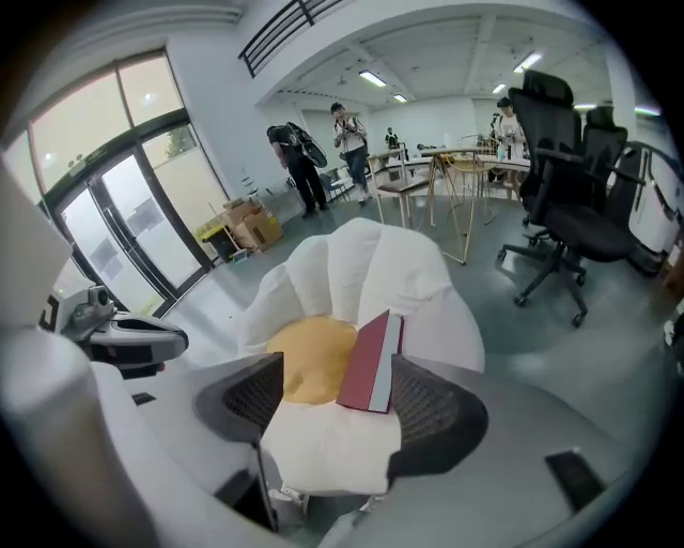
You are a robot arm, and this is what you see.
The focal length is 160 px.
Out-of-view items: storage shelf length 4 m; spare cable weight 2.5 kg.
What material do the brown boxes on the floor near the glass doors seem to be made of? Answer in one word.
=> Cardboard
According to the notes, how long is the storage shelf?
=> The storage shelf is 4 m long.
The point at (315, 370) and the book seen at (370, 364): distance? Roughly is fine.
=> 0.2m
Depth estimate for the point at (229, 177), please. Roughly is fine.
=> 2.1m
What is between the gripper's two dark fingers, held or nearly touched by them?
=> A dark red, book-like object
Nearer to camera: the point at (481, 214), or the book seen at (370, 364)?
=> the book seen at (370, 364)
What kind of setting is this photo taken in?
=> It is a bright indoor workspace with white walls, office chairs, tables and glass doors.
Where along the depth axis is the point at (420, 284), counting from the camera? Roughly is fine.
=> 0.4m
